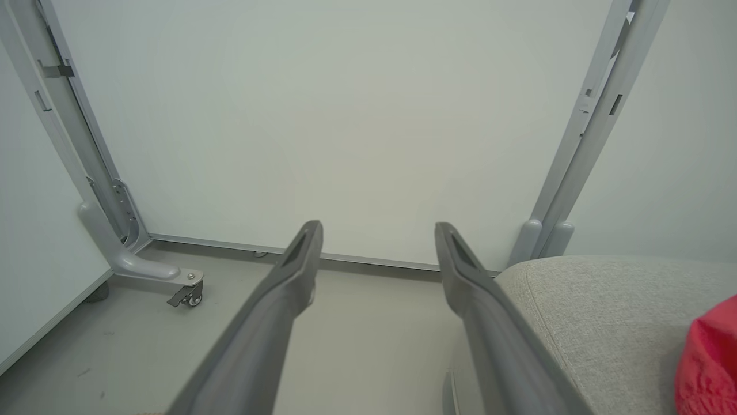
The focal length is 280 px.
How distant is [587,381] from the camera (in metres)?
0.222

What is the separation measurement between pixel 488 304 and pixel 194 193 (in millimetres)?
729

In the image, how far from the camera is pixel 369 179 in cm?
58.7

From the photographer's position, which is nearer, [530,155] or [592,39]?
[592,39]

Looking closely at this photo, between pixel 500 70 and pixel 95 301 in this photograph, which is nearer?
pixel 500 70

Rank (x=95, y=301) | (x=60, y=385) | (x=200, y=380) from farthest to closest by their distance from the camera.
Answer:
(x=95, y=301) > (x=60, y=385) > (x=200, y=380)

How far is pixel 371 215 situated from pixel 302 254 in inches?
21.40

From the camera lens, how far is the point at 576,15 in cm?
41.3

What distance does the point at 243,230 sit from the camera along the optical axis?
0.697 metres

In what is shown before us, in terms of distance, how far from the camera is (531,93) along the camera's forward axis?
1.555ft

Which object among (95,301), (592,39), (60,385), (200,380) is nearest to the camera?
(200,380)

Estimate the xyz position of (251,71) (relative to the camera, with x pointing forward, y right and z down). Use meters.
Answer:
(0.499, -0.209, -0.242)

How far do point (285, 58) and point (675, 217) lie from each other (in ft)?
2.725

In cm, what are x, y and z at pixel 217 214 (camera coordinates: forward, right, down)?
(68.0, -36.6, 2.0)

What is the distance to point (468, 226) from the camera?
62.3 cm

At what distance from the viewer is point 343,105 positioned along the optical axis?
0.516 meters

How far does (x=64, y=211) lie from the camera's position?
0.511m

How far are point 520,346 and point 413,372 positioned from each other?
567 mm

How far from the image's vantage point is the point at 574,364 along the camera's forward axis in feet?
0.775

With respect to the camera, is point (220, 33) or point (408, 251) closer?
point (220, 33)

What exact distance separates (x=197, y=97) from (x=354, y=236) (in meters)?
0.430

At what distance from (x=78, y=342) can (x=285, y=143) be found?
60.2 centimetres

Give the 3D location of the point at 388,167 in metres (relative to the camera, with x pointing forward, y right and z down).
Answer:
(0.569, 0.042, -0.078)
